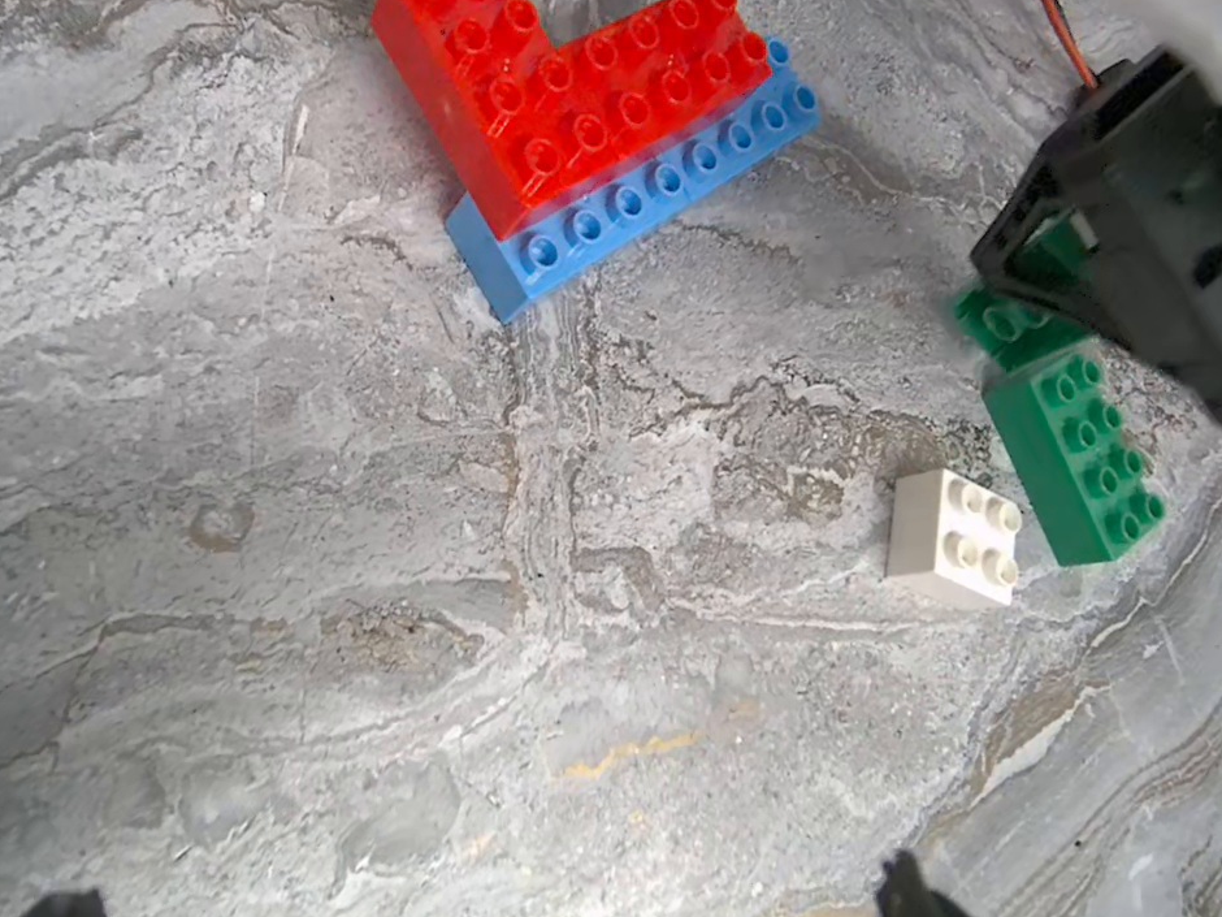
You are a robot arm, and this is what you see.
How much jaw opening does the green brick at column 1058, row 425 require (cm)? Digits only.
3.8

